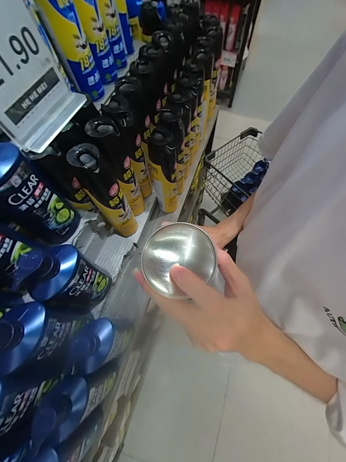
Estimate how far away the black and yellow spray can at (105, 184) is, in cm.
44.9
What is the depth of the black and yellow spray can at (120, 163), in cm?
47.6
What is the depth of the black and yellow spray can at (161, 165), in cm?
53.9
